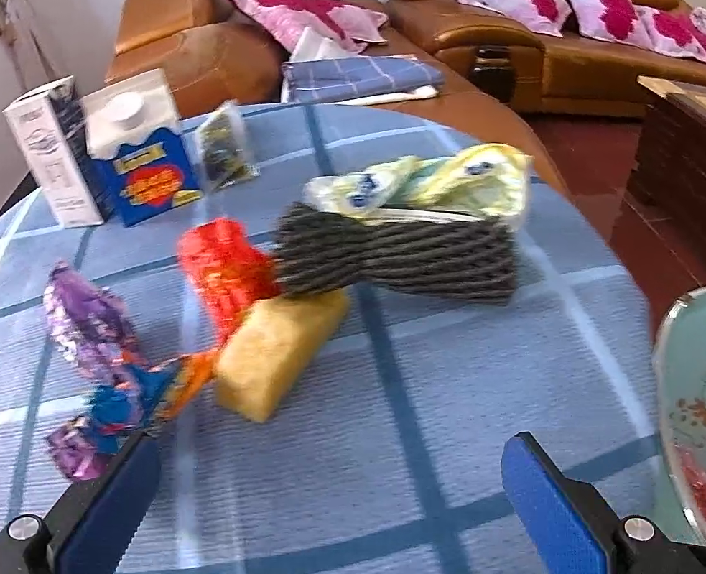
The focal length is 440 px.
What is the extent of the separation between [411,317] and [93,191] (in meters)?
0.28

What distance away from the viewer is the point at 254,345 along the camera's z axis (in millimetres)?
195

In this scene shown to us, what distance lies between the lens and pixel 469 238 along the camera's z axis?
215 mm

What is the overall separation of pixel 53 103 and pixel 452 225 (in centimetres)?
29.9

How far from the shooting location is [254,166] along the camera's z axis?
1.188ft

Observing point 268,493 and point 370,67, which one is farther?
point 370,67

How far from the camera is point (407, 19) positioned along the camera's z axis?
1747 millimetres

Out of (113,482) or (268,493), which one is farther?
(268,493)

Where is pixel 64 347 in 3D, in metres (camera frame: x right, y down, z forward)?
(-0.156, 0.031, 0.203)

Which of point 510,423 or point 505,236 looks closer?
point 510,423

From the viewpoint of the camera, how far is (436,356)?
0.21 m

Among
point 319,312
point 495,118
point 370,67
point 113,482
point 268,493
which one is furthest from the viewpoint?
point 370,67

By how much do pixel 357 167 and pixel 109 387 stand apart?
254mm

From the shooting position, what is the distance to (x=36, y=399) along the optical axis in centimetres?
21.1

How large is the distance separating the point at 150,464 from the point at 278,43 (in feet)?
4.48

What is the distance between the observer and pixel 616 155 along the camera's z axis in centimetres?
157.3

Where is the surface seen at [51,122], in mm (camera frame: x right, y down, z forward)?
(-228, -131, 266)

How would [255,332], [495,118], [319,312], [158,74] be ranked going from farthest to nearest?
1. [495,118]
2. [158,74]
3. [319,312]
4. [255,332]

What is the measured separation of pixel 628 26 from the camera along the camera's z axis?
5.455 feet

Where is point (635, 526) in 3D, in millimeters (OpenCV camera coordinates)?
(56, 45, 63)

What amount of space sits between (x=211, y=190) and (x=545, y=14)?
2.04 m

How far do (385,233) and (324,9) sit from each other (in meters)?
1.55

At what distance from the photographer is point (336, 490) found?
16.9 cm
